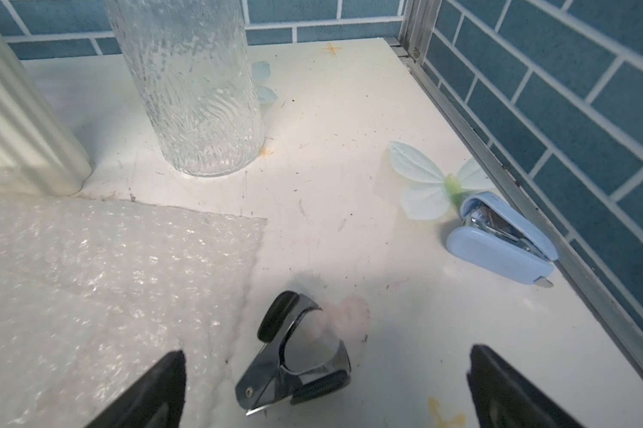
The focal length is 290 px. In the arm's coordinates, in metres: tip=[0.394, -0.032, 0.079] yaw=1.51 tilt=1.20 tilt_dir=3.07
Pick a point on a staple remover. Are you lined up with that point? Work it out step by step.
Staple remover: pixel (271, 373)
Where the gripper would land if lowered vertically: (316, 392)
Gap right in the picture: about -0.023 m
Gap up in the picture: about 0.008 m
Picture right, in the arm's axes = (cos(yaw), sin(yaw)) = (cos(1.51), sin(1.51)) = (0.061, 0.998)
Picture up, in the arm's axes = (-sin(yaw), cos(yaw)) = (-0.998, 0.061)
Move = gap right * picture right + gap up * picture up = -0.023 * (0.061, 0.998) + 0.008 * (-0.998, 0.061) = (-0.009, -0.022) m
Goal = tip + move = (0.394, -0.032) + (-0.009, -0.022) = (0.385, -0.054) m
Distance to move = sqrt((-0.009)^2 + (-0.022)^2) = 0.024 m
Lined up (within 0.02 m)? 0.024 >= 0.02, so no
